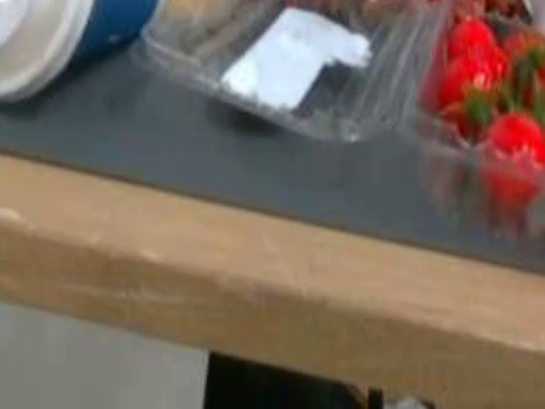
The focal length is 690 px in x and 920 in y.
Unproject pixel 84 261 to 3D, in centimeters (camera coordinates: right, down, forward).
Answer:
(-5.4, 1.2, 19.6)

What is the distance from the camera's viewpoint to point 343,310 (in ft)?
0.657

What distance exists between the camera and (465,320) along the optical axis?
20.5 cm

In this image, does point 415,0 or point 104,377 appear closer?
point 415,0

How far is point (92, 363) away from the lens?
98.0cm

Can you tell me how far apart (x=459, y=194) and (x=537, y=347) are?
0.048 meters

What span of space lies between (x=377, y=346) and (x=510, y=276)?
5.3 cm

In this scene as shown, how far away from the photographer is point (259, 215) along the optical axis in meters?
0.226

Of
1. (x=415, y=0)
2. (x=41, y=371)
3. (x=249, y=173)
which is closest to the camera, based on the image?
(x=249, y=173)

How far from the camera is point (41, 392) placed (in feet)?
3.271

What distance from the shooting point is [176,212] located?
217mm

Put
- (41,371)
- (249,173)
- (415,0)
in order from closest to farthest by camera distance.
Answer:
(249,173) → (415,0) → (41,371)

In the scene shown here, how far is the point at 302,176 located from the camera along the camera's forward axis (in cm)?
25.0

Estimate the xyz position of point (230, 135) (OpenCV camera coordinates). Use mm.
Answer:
(-16, -20, 264)

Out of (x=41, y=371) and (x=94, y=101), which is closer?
(x=94, y=101)

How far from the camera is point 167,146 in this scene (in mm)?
247

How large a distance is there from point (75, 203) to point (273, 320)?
2.60 inches

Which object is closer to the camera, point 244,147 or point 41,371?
point 244,147

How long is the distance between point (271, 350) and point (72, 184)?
2.89 inches

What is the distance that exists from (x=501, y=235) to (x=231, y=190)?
91 mm

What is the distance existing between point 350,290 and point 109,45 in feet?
0.491

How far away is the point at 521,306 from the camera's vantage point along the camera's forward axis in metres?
0.216

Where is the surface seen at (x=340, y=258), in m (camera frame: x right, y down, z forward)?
(0.020, 0.012, 0.216)
